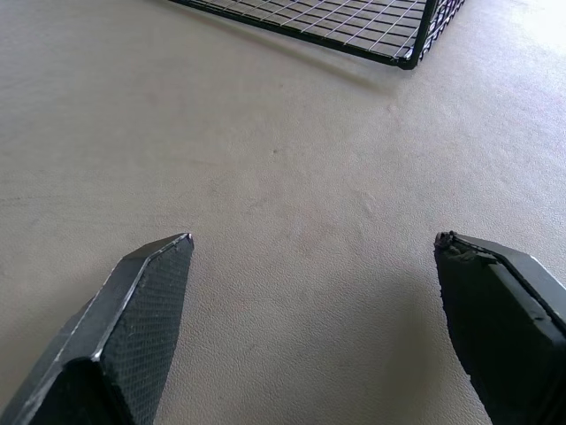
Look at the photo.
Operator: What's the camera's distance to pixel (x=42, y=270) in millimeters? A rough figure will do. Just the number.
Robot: 104
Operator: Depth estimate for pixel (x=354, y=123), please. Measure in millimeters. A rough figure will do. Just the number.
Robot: 152
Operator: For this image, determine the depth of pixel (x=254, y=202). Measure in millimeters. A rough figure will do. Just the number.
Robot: 123
